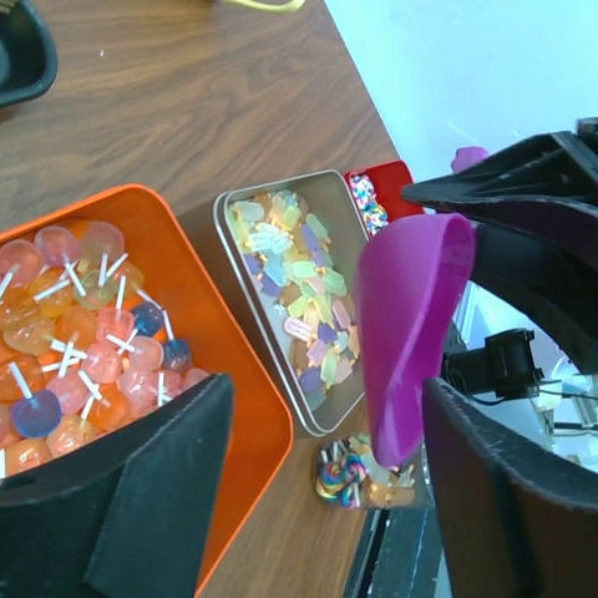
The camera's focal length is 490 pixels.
[INFO] L/R of the scoop at column 410, row 327 w.r.t. gripper: right
[INFO] forward end effector travel left to the scoop at column 410, row 327 (centimetres): 2.3
